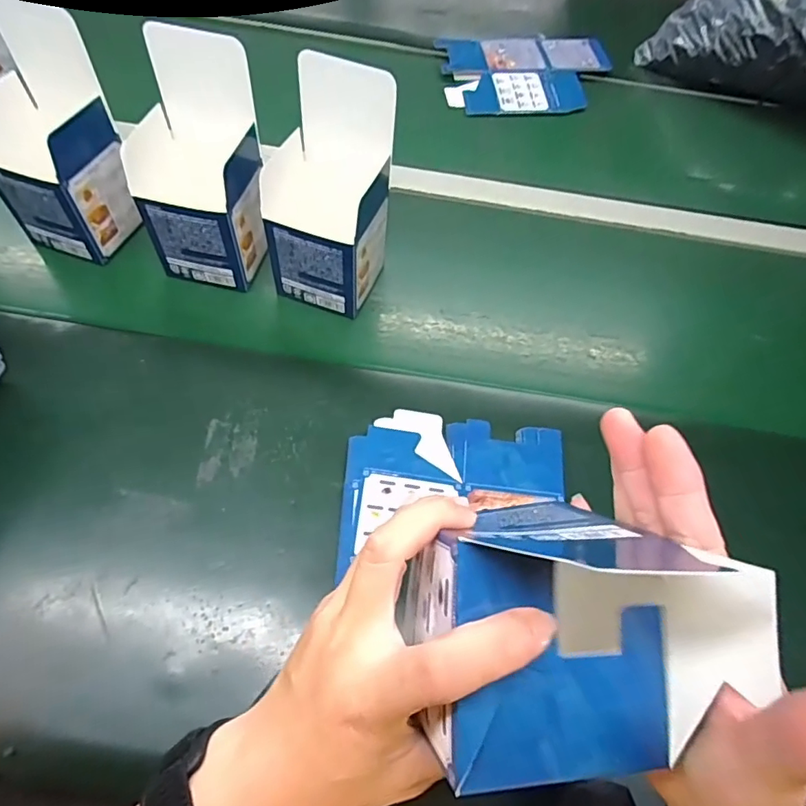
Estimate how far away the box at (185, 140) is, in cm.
44.2
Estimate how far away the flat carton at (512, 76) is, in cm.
71.1
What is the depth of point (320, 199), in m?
0.396
